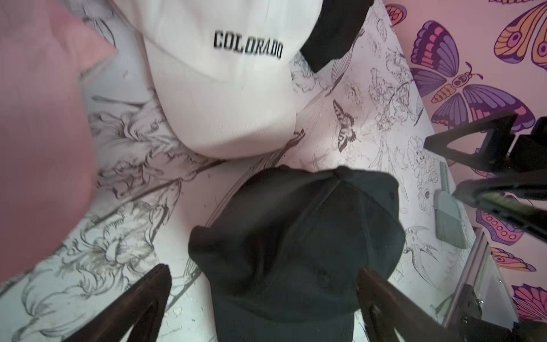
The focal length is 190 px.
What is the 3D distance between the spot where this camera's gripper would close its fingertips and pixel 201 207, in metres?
0.13

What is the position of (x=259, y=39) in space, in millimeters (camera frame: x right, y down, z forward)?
(-4, -114, 183)

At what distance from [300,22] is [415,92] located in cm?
49.4

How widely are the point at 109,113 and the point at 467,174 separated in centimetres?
80.8

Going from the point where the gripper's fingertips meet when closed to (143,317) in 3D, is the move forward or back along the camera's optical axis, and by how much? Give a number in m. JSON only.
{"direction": "back", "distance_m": 0.022}

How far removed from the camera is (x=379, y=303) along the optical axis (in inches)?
3.28

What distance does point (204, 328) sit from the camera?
18.6cm

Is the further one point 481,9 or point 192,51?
point 481,9

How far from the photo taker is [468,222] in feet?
1.71

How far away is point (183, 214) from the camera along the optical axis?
19.6 centimetres

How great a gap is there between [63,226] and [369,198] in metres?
0.23

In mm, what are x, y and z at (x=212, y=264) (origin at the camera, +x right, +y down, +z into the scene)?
(-38, 67, 140)

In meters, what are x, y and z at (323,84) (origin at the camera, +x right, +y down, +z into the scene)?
(0.106, -0.138, 0.341)

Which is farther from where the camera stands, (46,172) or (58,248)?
(58,248)

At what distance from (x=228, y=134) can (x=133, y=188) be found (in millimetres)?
103

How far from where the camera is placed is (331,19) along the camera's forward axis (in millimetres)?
292

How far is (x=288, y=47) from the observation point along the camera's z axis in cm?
22.0

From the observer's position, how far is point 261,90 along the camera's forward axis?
0.763 feet

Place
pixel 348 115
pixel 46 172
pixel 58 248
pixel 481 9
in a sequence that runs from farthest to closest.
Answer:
pixel 481 9 > pixel 348 115 > pixel 58 248 > pixel 46 172

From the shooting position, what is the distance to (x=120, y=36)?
0.20 m

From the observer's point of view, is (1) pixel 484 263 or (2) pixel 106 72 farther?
(1) pixel 484 263

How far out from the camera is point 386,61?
471mm

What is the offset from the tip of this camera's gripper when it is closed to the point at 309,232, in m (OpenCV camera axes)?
(0.033, -0.005, 0.047)

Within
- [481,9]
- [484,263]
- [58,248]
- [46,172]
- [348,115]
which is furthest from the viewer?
[484,263]

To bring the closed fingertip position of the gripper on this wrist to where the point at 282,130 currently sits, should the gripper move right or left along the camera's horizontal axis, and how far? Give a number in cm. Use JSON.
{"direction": "right", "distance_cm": 2.4}

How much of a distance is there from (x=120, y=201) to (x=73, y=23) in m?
0.14

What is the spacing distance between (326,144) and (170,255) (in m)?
0.26
